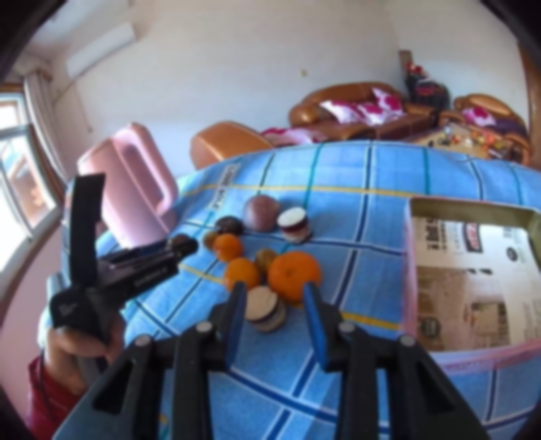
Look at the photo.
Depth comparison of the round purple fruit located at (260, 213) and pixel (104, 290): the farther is the round purple fruit located at (260, 213).
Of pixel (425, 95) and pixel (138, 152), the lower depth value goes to pixel (138, 152).
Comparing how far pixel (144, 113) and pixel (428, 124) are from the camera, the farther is pixel (428, 124).
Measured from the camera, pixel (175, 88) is 1.58 m away.
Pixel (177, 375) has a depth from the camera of 0.05 m.
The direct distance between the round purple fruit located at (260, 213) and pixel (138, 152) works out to 0.26 m.
